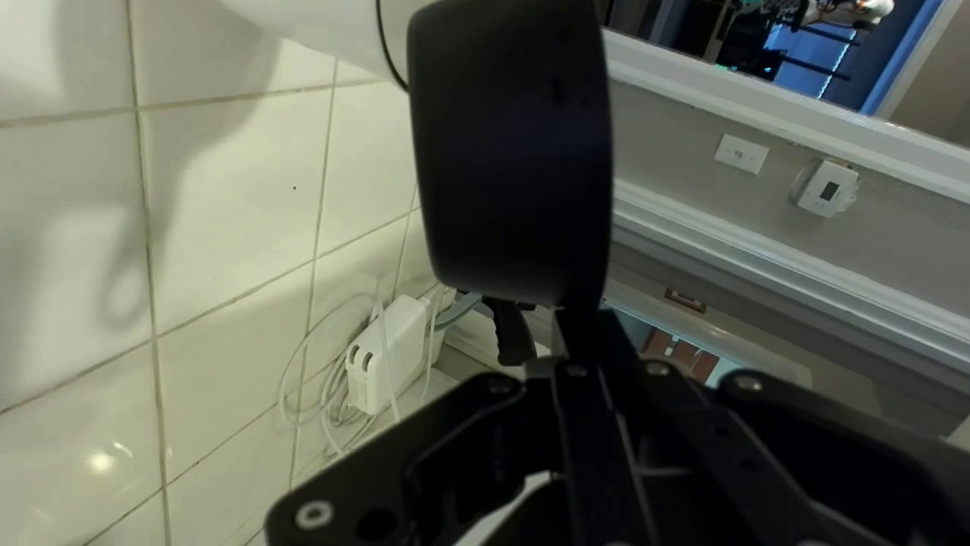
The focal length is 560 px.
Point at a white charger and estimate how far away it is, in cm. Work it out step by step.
Pixel: (405, 313)
Edges: (348, 394), (428, 316)
Apparent size = √((428 - 348)² + (394 - 316)²) = 112 px
Actual size ≈ 10.0 cm
Depth = focal length × actual size / apparent size = 560 × 10.0 / 112 = 50.0 cm
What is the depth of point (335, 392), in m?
0.484
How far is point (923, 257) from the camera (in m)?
1.294
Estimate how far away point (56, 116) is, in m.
0.192
